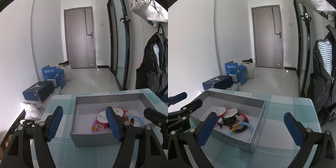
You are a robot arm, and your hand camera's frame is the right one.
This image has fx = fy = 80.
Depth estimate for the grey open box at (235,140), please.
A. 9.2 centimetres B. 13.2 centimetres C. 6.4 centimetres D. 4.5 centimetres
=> A.
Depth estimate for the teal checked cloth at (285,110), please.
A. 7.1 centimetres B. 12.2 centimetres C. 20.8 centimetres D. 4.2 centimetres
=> C.
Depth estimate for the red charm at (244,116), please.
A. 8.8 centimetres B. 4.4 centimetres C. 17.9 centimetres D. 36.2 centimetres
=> C.
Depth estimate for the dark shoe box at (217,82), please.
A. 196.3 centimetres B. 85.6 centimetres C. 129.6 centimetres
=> B.
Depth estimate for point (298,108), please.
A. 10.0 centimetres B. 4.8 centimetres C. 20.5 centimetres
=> C.
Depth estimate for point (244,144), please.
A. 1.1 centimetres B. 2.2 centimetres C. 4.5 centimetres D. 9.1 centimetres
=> D.
